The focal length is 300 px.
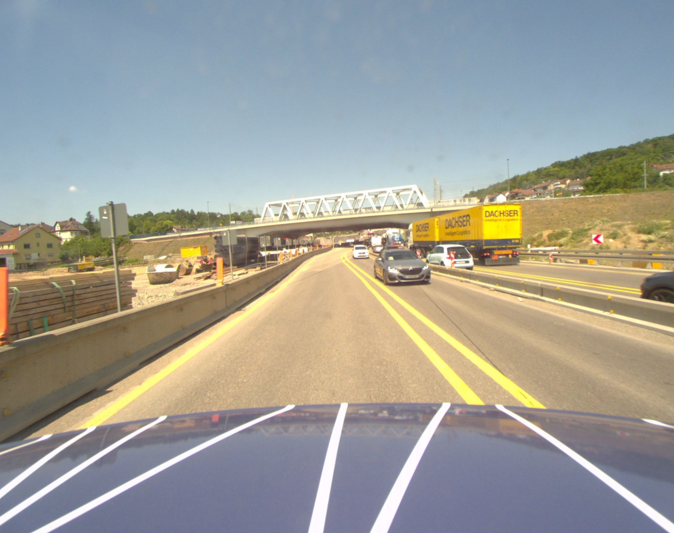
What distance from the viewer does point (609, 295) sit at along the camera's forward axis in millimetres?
8643

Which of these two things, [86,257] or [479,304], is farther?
[86,257]

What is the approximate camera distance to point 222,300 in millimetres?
7768

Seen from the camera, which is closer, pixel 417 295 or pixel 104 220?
pixel 104 220

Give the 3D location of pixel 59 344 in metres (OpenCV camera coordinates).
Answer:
(-3.00, 0.84, 3.41)

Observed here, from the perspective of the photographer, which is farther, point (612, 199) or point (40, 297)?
point (612, 199)

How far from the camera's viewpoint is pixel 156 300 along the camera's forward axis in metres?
14.6

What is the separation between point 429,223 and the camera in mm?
28749

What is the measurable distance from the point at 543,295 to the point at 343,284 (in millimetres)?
8121

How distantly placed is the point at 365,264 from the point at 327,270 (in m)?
5.58

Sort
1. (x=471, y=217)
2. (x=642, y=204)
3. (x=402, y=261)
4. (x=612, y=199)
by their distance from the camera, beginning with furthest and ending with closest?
(x=612, y=199)
(x=642, y=204)
(x=471, y=217)
(x=402, y=261)

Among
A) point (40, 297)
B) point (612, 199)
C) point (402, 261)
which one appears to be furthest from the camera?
point (612, 199)

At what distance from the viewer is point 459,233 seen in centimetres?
2226

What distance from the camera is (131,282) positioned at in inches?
339

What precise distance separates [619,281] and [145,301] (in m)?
20.0

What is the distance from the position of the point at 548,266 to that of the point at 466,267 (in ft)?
21.0

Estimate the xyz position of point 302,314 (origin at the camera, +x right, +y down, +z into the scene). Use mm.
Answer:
(-895, 1283, 8178)

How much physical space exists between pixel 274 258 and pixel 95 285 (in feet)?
81.3

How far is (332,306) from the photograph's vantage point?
9.06m

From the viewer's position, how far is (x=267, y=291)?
42.5ft

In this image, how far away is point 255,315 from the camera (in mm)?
8479

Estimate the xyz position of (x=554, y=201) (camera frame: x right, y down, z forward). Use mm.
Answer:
(36924, -10908, 49621)

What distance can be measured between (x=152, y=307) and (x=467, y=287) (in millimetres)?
12407
